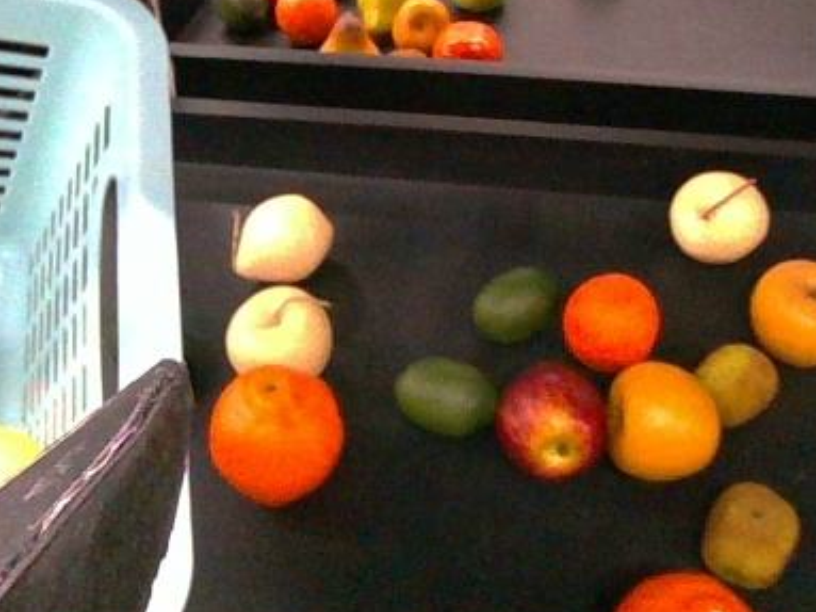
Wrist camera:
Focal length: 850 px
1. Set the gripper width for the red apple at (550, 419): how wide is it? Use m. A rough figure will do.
0.08 m
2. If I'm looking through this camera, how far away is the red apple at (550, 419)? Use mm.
610 mm
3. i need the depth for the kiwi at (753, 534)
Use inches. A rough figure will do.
22 in
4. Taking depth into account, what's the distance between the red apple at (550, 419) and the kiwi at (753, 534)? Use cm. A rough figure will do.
15 cm
